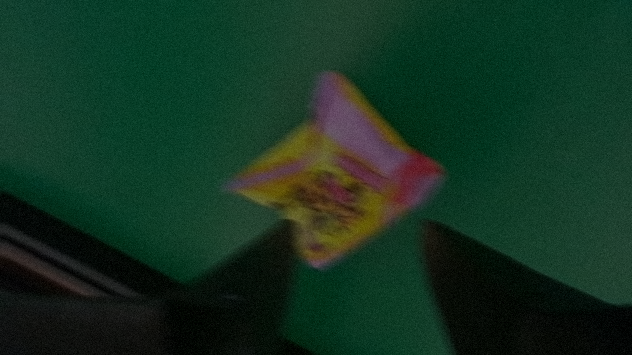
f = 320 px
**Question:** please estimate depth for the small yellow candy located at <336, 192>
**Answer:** 13.6cm

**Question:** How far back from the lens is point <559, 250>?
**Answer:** 15.2cm

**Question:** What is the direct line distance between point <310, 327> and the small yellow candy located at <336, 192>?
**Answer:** 10.2cm

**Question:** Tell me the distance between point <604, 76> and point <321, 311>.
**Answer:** 17.4cm

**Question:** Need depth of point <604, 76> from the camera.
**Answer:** 12.6cm

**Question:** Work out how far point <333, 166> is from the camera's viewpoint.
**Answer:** 13.3cm

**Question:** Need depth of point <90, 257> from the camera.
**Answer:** 18.5cm

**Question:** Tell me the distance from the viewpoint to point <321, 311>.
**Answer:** 18.7cm

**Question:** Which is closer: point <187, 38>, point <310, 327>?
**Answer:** point <187, 38>

